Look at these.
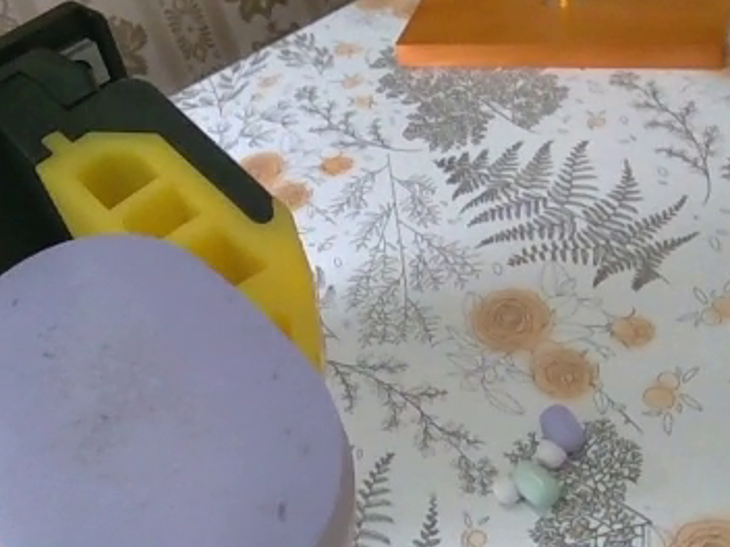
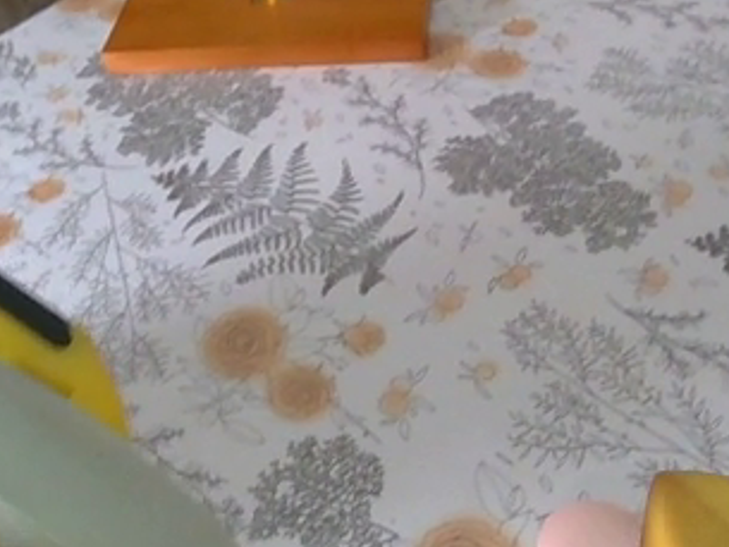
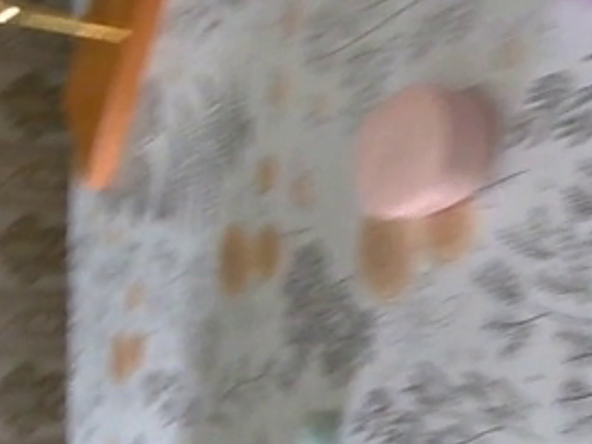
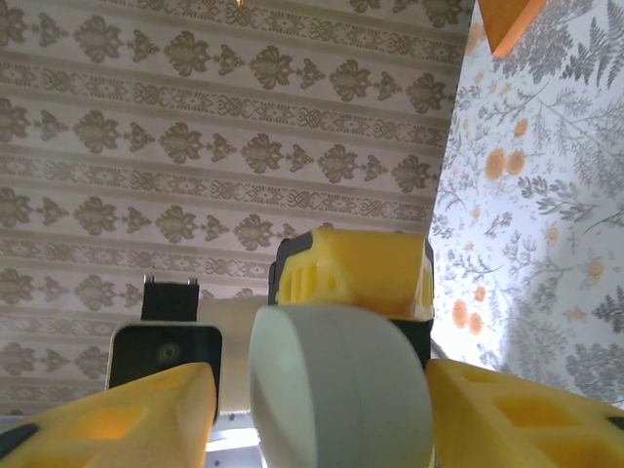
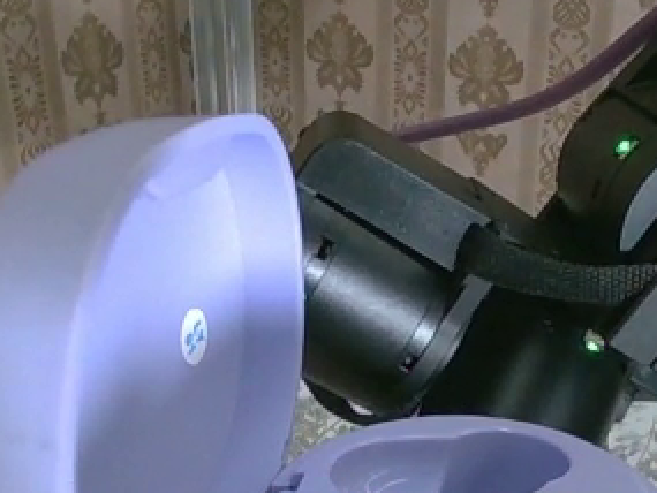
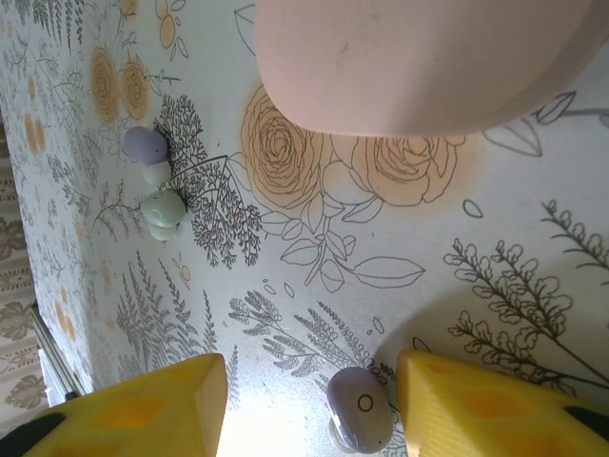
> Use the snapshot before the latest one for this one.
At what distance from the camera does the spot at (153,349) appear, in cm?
About 8.1 cm.
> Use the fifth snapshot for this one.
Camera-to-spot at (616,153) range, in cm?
About 24.1 cm.
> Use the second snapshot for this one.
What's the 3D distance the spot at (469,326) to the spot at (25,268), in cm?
About 24.0 cm.
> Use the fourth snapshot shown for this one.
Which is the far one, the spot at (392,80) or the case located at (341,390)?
The spot at (392,80).
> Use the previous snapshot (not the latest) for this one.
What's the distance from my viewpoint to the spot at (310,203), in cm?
About 23.2 cm.
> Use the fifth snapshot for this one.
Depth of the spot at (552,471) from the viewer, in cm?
About 9.1 cm.
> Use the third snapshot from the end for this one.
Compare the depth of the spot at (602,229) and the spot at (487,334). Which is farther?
The spot at (487,334).
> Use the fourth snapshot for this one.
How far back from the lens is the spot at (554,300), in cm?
About 35.8 cm.
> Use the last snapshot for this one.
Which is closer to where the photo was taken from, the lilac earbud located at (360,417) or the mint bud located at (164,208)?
The lilac earbud.
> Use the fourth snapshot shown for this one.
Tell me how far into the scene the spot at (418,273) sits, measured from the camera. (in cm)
About 11.0 cm.
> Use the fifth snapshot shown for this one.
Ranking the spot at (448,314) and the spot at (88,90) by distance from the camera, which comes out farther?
The spot at (88,90).
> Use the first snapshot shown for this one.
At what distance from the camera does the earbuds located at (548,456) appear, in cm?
About 34.4 cm.
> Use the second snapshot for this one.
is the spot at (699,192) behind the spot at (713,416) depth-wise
Yes.
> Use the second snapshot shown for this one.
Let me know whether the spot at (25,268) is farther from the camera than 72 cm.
No.
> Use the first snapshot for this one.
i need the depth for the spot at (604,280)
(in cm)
About 41.3 cm.
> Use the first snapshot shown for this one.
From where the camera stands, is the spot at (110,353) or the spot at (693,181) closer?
The spot at (110,353).
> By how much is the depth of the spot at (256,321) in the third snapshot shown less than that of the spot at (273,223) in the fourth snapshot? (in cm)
25.3 cm.
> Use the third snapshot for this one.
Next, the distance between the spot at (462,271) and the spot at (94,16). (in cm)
About 48.6 cm.
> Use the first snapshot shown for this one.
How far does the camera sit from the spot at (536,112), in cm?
About 51.8 cm.
